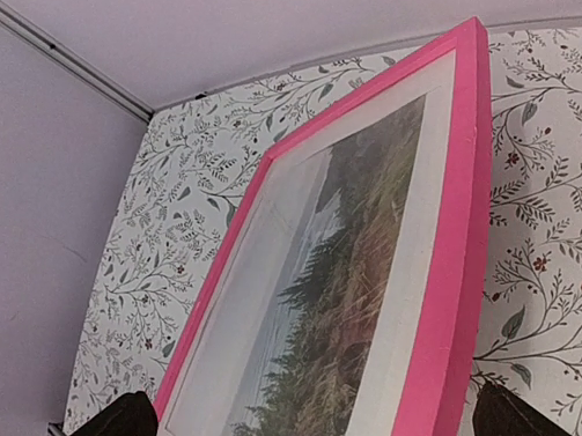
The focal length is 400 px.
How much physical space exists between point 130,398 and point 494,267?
1.089 ft

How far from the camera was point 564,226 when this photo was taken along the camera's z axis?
0.991 ft

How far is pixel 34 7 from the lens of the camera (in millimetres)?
561

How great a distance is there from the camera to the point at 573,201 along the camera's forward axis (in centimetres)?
30.3

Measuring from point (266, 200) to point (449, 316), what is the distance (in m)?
0.291

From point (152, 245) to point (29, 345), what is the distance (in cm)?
35.8

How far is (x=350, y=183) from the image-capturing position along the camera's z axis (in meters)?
0.294

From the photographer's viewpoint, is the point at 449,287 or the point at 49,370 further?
the point at 49,370

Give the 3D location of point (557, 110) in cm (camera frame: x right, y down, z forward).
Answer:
(28.0, -11.4, 34.0)

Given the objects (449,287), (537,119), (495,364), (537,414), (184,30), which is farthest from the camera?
(184,30)

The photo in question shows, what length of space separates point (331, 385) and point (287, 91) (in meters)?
0.482

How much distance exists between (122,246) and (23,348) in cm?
30.4

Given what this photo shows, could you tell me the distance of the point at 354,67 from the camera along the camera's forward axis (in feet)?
1.731

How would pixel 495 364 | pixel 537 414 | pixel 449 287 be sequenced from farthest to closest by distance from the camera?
pixel 495 364 → pixel 449 287 → pixel 537 414

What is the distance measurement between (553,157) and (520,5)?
21.5 cm

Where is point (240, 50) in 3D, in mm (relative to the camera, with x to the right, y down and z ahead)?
(-86, -278, 613)

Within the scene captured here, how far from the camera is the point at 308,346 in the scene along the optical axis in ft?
0.765

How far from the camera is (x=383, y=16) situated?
47.6cm

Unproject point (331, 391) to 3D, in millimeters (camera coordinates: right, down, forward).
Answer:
(21, 93, 197)

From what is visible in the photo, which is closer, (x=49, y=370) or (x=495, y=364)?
(x=495, y=364)

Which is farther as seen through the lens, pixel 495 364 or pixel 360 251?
pixel 495 364

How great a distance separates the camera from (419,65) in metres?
0.297

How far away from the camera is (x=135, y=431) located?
0.086m
